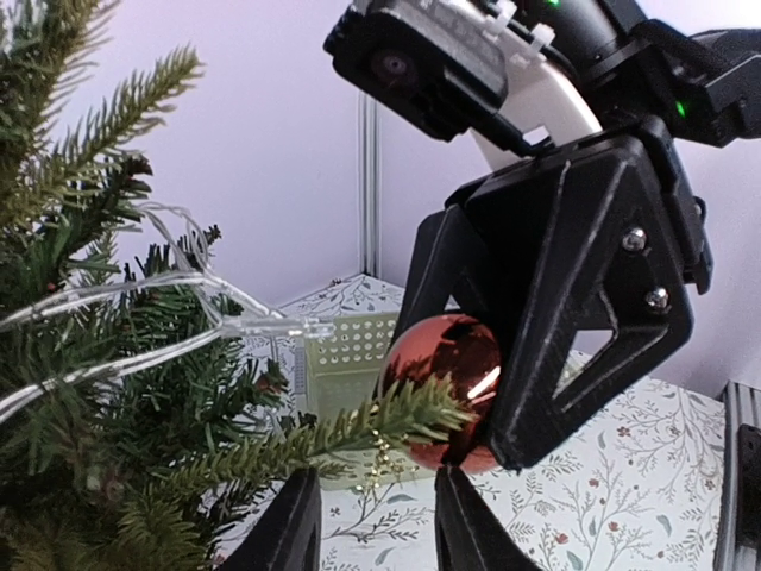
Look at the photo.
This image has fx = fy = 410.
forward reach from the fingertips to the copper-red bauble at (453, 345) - 2.0 cm
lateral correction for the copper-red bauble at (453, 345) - right
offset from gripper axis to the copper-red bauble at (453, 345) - 1.9 cm to the right, 3.0 cm up
